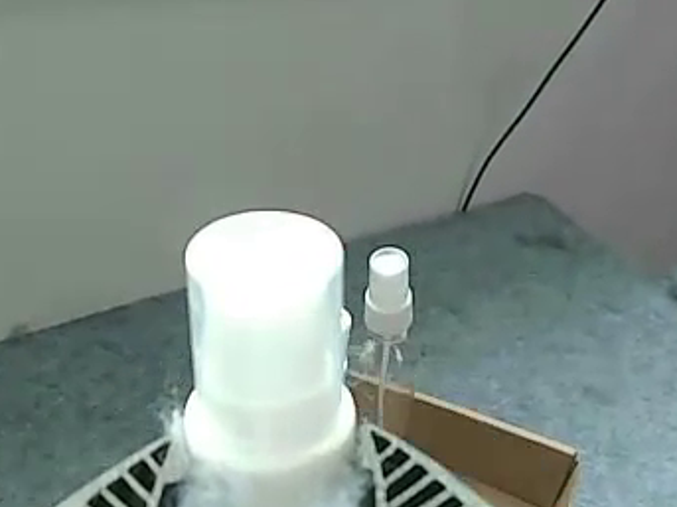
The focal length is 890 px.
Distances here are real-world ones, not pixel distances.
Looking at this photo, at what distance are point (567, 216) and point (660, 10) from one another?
0.181m

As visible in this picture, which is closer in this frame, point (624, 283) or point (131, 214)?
point (131, 214)

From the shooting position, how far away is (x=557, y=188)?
32.62 inches

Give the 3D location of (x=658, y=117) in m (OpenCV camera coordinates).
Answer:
(0.293, -0.124, 0.865)

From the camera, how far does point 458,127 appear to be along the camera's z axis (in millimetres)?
711

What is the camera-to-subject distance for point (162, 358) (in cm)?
55.0

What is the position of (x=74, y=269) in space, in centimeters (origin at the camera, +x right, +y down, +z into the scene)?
(-16.7, 1.0, 55.0)

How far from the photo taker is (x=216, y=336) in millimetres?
113

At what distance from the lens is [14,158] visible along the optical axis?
0.487 metres

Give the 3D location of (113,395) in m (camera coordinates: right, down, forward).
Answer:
(-0.133, 0.084, 0.514)

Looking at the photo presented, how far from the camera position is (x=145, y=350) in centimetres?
55.3

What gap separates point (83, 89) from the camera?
1.616 ft

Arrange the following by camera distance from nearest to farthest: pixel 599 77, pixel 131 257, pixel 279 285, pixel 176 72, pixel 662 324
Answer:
pixel 279 285, pixel 176 72, pixel 131 257, pixel 662 324, pixel 599 77

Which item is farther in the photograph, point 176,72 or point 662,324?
point 662,324

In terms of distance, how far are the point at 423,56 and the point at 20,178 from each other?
297 millimetres

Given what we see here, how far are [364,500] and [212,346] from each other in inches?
1.14

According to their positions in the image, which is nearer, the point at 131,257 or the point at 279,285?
the point at 279,285

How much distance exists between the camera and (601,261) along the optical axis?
2.395 feet

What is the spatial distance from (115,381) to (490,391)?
235 millimetres

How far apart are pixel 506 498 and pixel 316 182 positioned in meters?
0.264

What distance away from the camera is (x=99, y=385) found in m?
0.518

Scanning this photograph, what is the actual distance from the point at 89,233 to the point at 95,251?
15mm

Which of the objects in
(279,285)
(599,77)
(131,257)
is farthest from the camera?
(599,77)
